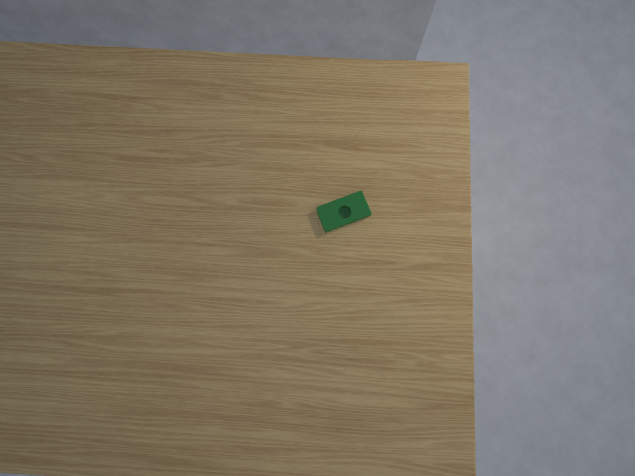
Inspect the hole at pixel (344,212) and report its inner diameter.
0.017 meters
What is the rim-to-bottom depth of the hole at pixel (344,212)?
0.007 meters
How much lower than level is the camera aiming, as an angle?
78 deg
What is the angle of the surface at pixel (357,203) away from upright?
90 deg
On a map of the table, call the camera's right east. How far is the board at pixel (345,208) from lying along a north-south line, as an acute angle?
70 deg
